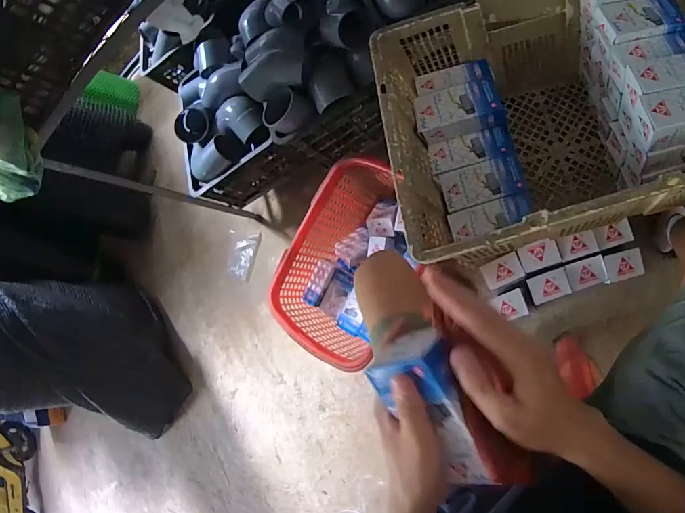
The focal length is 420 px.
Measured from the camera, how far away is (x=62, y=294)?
1.207 meters

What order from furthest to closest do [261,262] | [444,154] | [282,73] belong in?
[261,262], [282,73], [444,154]

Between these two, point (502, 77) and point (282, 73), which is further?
point (282, 73)

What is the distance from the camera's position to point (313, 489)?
1145mm

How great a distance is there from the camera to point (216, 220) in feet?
4.832

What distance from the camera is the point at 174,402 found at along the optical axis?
4.733 feet

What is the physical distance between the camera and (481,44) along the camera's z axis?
58.6 cm

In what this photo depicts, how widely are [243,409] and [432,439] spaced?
115.2 centimetres

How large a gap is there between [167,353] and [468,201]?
4.129 ft

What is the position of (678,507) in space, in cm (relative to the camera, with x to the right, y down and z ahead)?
(28.1, 22.0, 22.1)

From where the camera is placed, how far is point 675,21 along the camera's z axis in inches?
14.15

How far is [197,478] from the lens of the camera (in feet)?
4.592

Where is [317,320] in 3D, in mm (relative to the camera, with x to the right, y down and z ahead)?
(-65, 160, 1035)

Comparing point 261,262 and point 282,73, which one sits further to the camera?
point 261,262

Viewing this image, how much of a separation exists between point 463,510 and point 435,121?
1.769 feet

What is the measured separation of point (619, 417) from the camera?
0.418 m

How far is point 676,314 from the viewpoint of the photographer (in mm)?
399

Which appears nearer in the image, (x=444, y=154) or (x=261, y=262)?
(x=444, y=154)

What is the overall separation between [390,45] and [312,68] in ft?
1.084

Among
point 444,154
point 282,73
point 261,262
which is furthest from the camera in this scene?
point 261,262

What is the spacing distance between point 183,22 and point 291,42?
12.58 inches

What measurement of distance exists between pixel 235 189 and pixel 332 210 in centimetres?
29.6

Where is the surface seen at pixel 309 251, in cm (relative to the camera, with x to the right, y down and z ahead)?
(-8.1, -1.4, 103.9)
